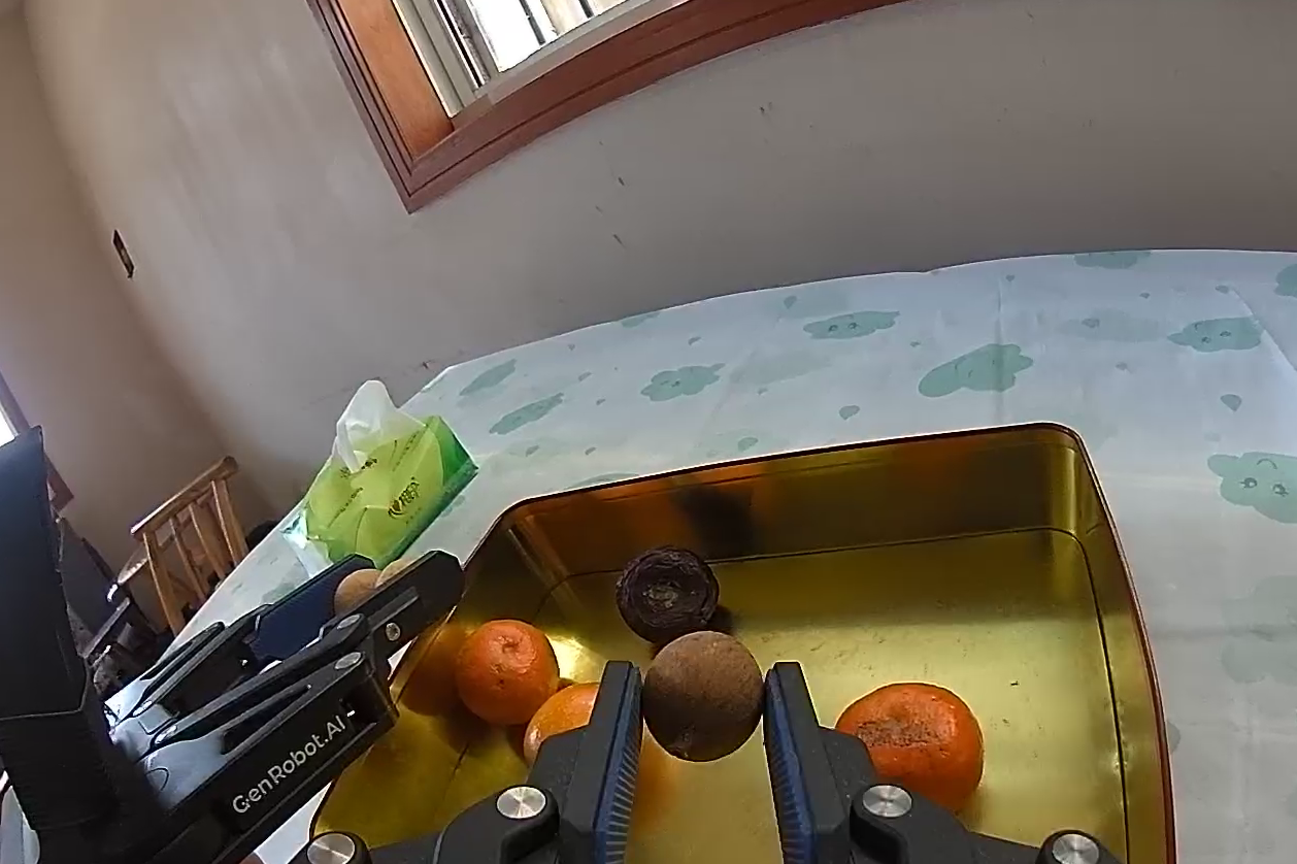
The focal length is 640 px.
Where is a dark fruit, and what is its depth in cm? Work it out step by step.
Pixel: (667, 589)
Edge pixels: (620, 610), (714, 575)
Size in pixels = sqrt((714 - 620)^2 + (610 - 575)^2) = 100 px
Real size: about 3.8 cm
Distance = focal length * real size / size in pixels = 640 * 3.8 / 100 = 24.3 cm
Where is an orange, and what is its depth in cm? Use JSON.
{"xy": [920, 732], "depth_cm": 14.5}
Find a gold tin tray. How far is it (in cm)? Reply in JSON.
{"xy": [960, 560], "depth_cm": 22.3}
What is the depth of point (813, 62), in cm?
46.1
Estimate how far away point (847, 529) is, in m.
0.24
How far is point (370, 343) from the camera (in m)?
1.07
